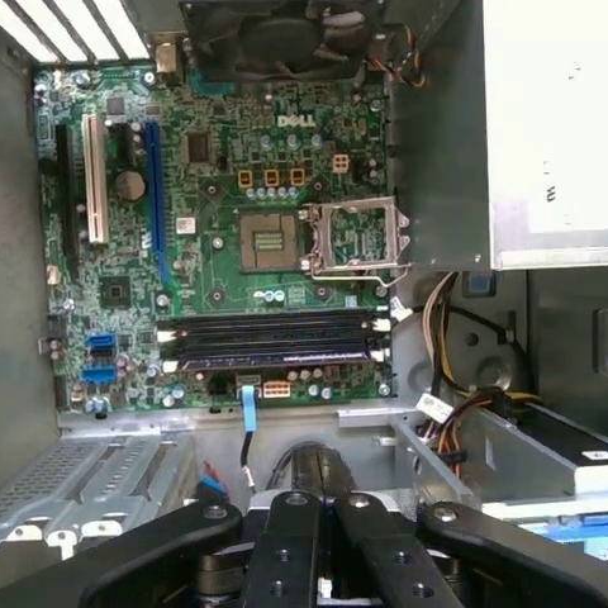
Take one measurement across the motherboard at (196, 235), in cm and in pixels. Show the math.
Real size: about 24.7 cm
Edges: (45, 239), (398, 232)
Size in pixels = sqrt((398 - 45)^2 + (239 - 232)^2) = 353 px
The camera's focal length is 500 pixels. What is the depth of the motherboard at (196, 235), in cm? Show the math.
Depth = focal length * real size / size in pixels = 500 * 24.7 / 353 = 35.0 cm
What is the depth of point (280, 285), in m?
0.362
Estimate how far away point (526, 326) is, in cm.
38.1
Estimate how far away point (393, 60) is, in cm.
30.9
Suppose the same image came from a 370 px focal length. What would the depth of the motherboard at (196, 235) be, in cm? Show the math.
Depth = focal length * real size / size in pixels = 370 * 24.7 / 353 = 25.9 cm
